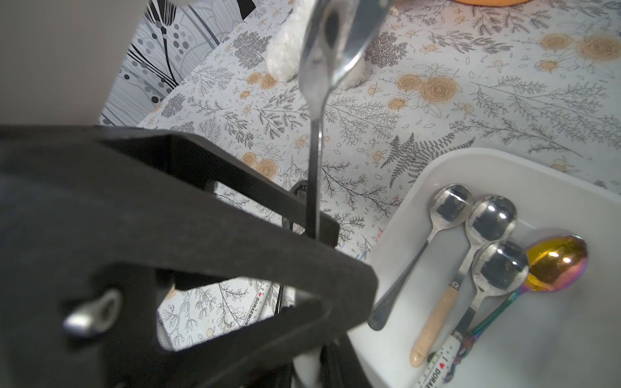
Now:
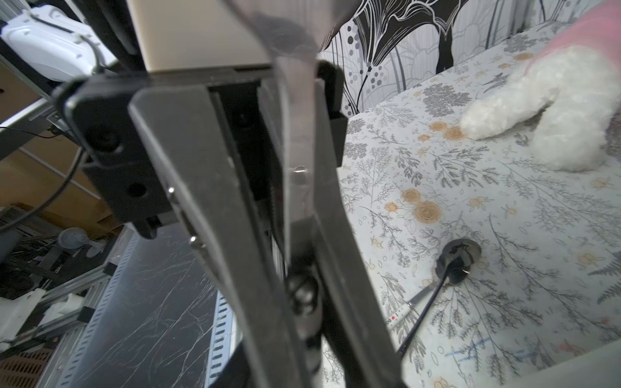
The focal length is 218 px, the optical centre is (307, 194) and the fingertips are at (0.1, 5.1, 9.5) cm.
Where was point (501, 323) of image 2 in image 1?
[341, 241]
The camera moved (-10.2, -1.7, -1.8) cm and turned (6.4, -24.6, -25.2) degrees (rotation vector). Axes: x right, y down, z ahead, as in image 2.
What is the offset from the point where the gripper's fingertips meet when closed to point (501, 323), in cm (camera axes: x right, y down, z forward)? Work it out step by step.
Match in image 1: (341, 241)
Lens distortion: small
With the camera's turn undone = (341, 241) rotated by (-6.4, 24.6, 25.2) degrees = (414, 312)
Shift in x = 414 - 501 = -87 px
Pixels from centre = 414 - 307 = 107 px
Depth = (focal length · move right - pixels from centre · move ahead) / shift = (218 · (-10.2) - 107 · (-1.8)) / (-87) = (-2223.6 - (-192.6)) / (-87) = -2031 / (-87) = 23.3 cm
Right of the camera ≈ 20.9 cm
Down from the camera ≈ 13.0 cm
Offset = (right, down, depth) - fingertips = (20.9, 13.0, 23.3) - (0.1, 5.1, 9.5) = (20.8, 7.9, 13.8) cm
If I closed now, would that point be between the fingertips? no
